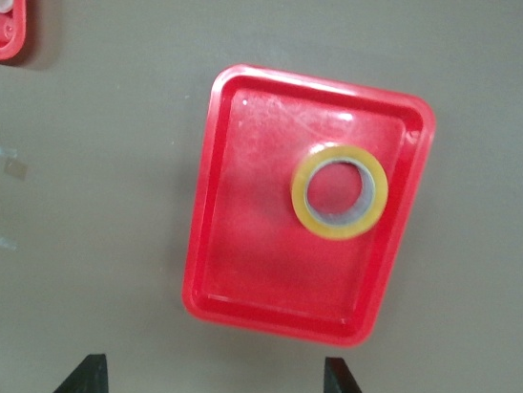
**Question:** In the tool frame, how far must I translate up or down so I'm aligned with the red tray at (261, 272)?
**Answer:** down 1.6 inches

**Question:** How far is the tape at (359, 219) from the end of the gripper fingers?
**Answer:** 13.3 inches

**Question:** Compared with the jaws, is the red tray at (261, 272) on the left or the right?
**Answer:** right

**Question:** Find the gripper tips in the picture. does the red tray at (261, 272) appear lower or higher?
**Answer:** higher

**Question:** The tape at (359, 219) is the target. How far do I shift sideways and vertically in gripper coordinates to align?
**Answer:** right 6.1 inches, up 1.6 inches

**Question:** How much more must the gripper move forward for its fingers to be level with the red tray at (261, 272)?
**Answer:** 13.9 inches

